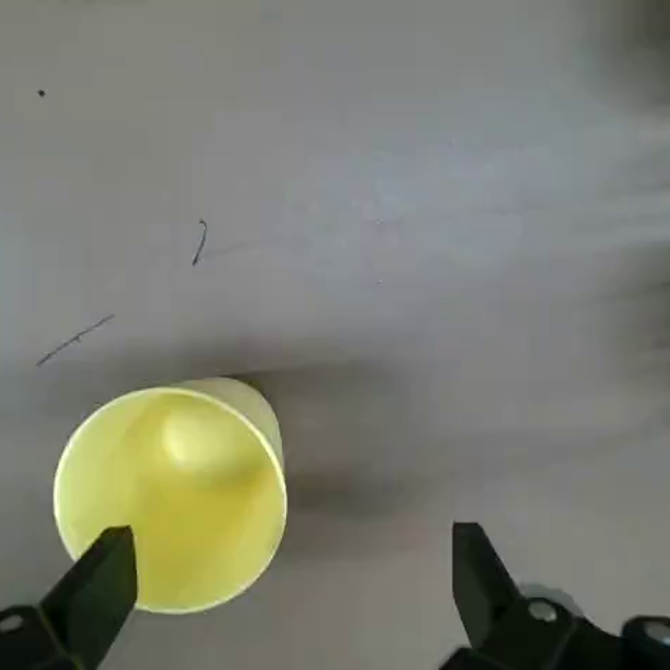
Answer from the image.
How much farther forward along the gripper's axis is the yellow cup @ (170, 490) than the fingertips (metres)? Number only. 0.081
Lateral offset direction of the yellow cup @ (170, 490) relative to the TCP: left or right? left
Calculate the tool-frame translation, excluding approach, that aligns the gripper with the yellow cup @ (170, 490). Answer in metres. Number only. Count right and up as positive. -0.062, -0.023
